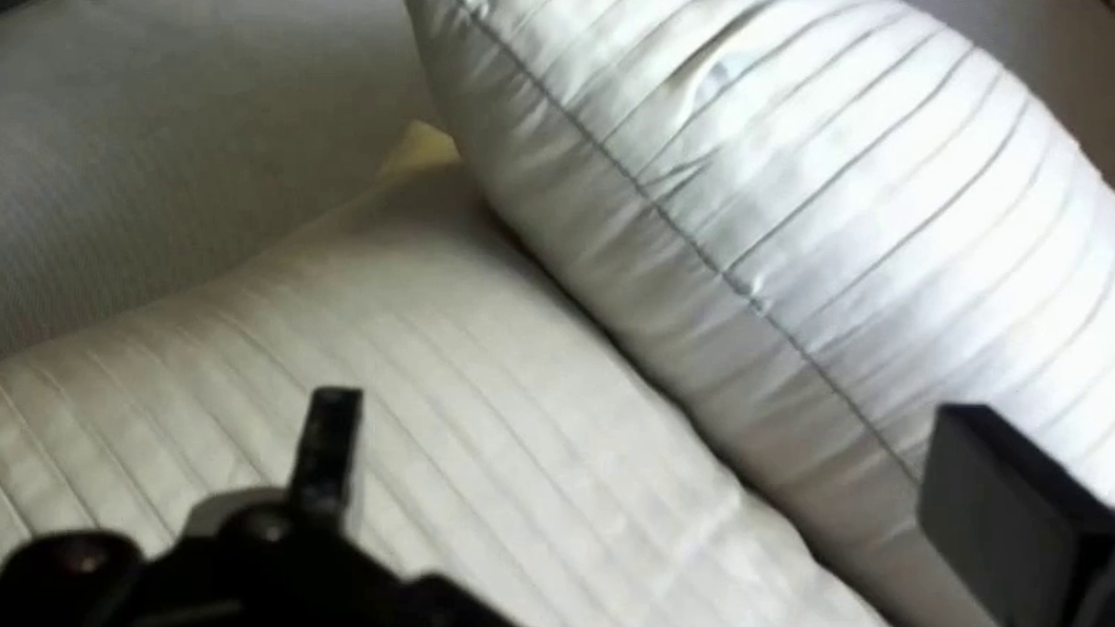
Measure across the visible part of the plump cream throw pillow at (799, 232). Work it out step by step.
Real size ≈ 14.3 cm
Opposite edges: (648, 375), (990, 55)
Apparent size = √((990 - 648)² + (375 - 55)²) = 468 px
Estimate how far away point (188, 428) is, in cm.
27.1
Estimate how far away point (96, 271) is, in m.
0.422
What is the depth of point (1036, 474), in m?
0.133
